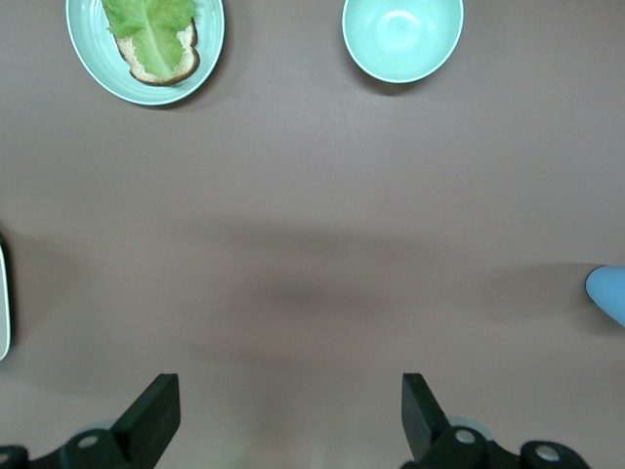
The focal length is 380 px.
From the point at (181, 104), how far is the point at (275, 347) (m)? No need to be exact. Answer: That's roughly 0.37 metres.
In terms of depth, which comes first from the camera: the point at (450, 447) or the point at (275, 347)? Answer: That would be the point at (450, 447).
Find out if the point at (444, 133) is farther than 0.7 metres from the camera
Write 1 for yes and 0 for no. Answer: 0
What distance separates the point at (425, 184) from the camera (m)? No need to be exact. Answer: Around 0.51 metres.
